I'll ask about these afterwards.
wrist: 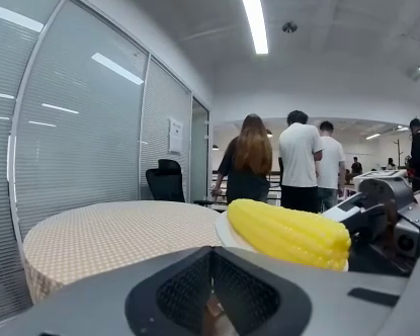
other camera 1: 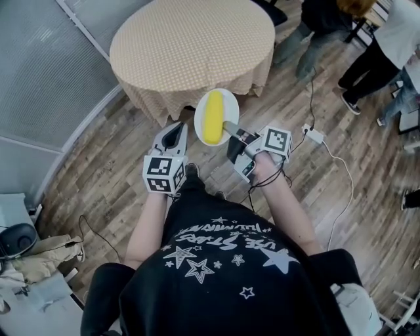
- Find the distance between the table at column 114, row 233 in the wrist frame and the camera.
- 2ft
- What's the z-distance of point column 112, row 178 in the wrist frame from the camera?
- 4ft
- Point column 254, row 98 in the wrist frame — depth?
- 10ft
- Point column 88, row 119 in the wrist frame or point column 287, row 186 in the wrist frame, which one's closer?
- point column 88, row 119 in the wrist frame
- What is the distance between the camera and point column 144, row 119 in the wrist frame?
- 5ft
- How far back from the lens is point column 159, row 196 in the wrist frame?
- 5ft
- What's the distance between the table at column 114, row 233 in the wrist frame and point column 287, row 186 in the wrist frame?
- 5ft
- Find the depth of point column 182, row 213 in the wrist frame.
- 3ft
